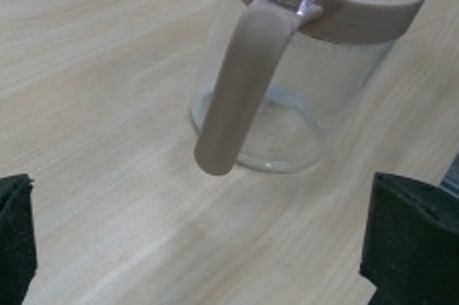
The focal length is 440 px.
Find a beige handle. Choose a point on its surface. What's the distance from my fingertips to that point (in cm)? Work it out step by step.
Where the fingertips would meet: at (203, 195), depth ≈ 11.4 cm
Beige handle: at (267, 25), depth ≈ 14.0 cm
Forward = object depth − fingertip depth = 14.0 − 11.4 = 2.6 cm
Right of the fingertips ≈ 2.3 cm
Down from the fingertips ≈ -5.3 cm
Distance = √(forward² + right² + down²) = √(2.6² + 2.3² + (-5.3)²) = 6.3 cm
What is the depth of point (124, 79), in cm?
24.9
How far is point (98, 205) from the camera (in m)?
0.187
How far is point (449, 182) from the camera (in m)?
1.139
